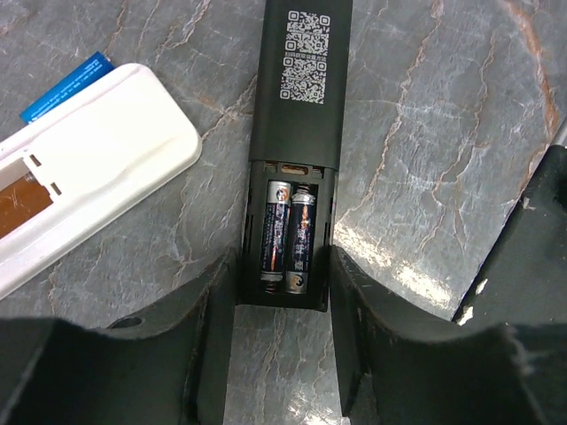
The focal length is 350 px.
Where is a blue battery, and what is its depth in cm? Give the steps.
Position in the image: (66, 86)
Opposite edges: (23, 121), (107, 58)
Apparent size = √((107 − 23)² + (121 − 58)²) = 105 px
Actual size ≈ 4.3 cm
Distance from the camera = focal length × actual size ÷ apparent size = 350 × 4.3 ÷ 105 = 14.3 cm
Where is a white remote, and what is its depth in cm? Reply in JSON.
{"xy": [89, 169], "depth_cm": 13.1}
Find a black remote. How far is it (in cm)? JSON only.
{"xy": [297, 106], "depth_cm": 14.6}
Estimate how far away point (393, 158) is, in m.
0.164
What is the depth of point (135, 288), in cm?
14.8
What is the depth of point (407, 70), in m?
0.168
